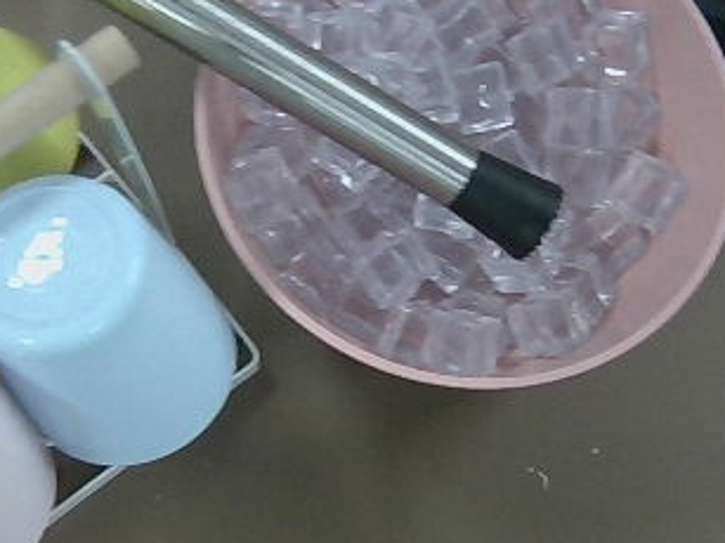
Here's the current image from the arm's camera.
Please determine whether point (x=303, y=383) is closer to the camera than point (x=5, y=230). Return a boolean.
false
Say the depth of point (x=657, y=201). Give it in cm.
Looks like 42.9 centimeters.
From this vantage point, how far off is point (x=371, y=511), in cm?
Roughly 44.7 centimeters.
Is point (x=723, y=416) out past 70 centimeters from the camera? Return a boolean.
false
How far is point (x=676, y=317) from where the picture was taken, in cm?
Roughly 47.9 centimeters.
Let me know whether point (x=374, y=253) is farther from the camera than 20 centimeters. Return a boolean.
true
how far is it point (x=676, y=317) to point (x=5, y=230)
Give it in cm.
About 29.2 centimeters, straight-line.
